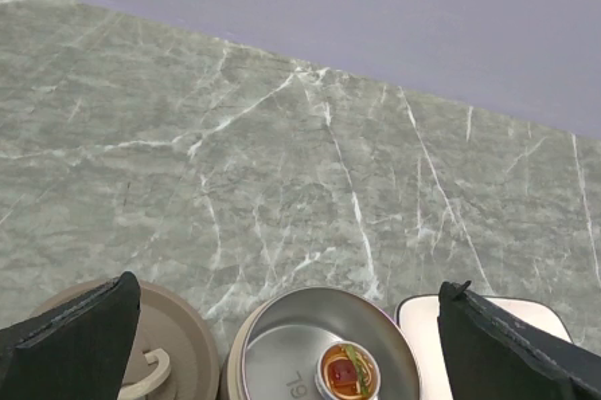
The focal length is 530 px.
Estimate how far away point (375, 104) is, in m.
0.54
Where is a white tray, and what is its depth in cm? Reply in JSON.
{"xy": [418, 313], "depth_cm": 37.0}
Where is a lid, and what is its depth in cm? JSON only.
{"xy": [167, 393], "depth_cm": 29.5}
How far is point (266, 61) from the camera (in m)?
0.52
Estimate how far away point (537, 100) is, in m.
0.61
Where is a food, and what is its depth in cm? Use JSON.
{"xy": [346, 369], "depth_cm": 32.7}
